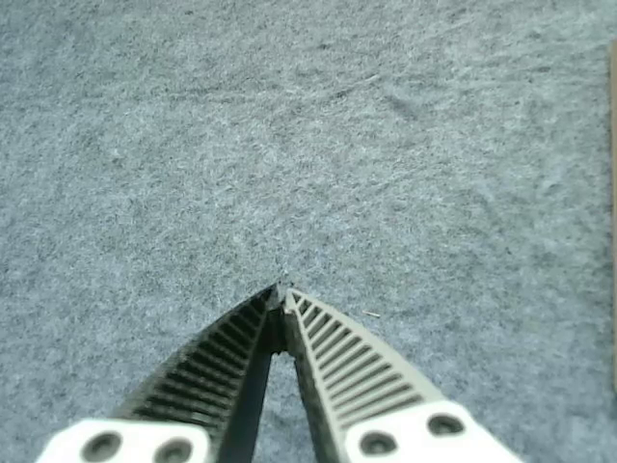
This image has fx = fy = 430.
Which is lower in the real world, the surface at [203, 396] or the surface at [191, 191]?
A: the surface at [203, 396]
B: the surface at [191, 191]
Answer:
B
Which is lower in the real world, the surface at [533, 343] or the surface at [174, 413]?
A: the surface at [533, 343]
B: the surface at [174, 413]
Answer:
A
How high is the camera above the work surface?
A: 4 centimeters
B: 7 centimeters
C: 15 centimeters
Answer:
C
